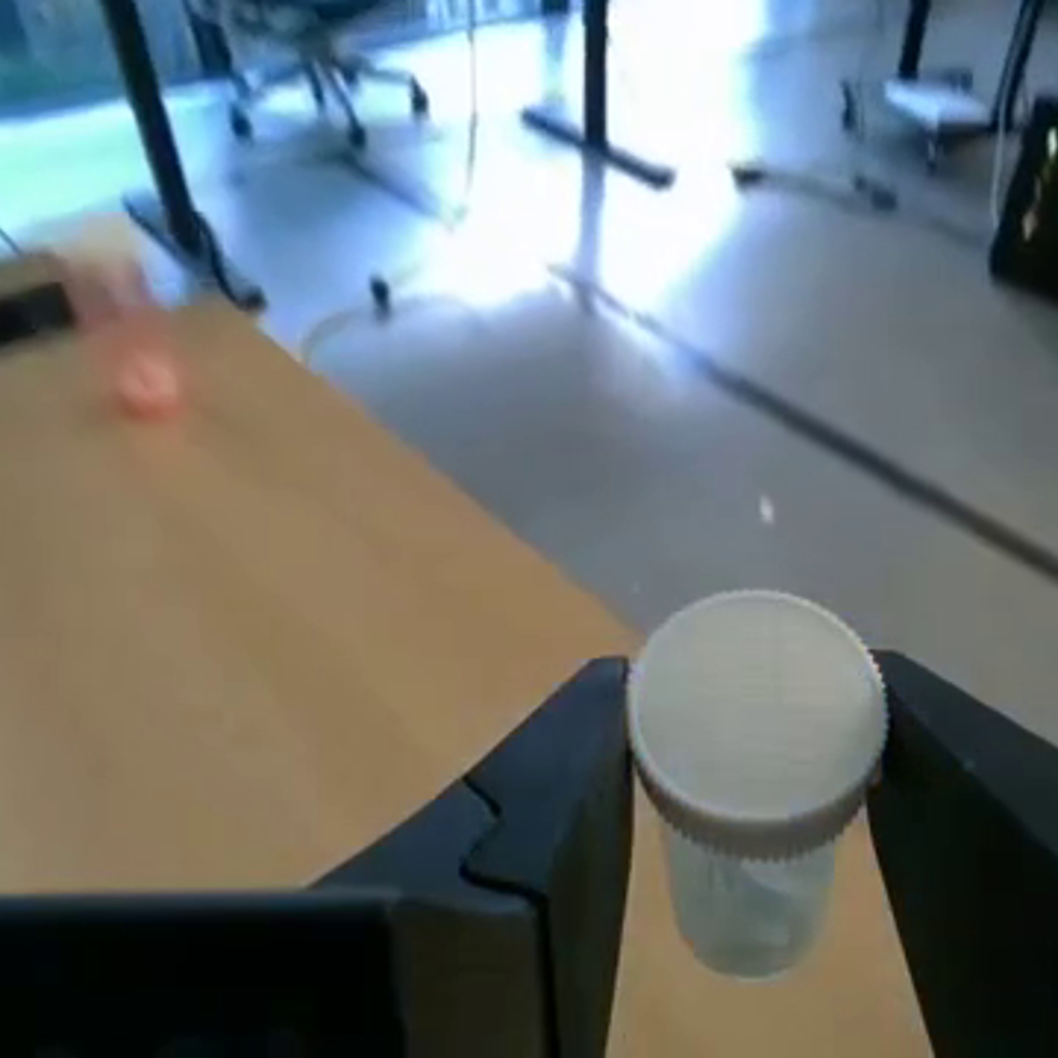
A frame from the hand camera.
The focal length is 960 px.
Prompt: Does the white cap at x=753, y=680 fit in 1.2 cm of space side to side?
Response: No

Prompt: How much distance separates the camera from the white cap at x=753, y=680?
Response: Approx. 9.2 cm

